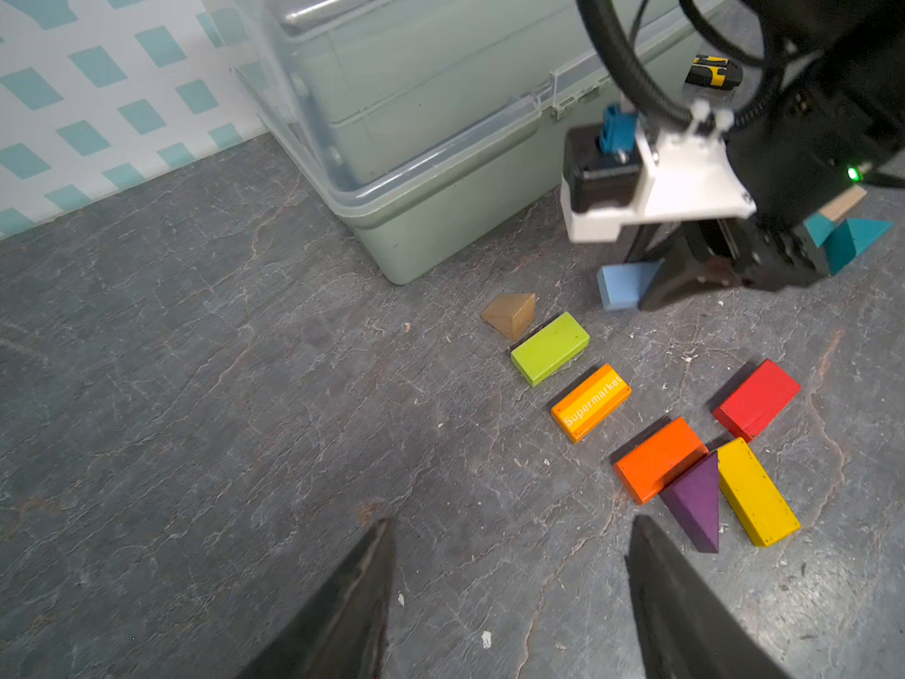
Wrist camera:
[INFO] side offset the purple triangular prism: 12 centimetres right
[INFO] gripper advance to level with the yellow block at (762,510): 11 centimetres
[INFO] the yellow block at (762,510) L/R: right
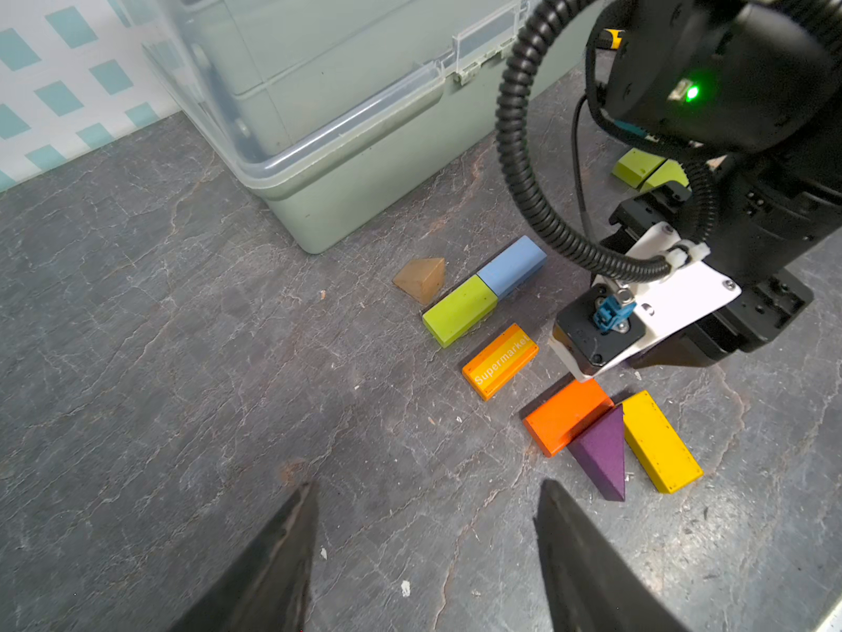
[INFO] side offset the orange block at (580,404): 11 centimetres right
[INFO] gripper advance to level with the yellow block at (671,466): 11 centimetres
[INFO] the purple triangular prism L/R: right
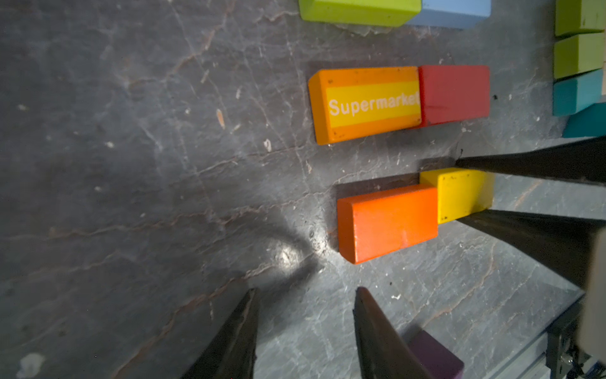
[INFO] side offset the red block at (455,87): 9 centimetres right
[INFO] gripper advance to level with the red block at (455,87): 7 centimetres
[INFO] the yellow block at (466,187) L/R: right
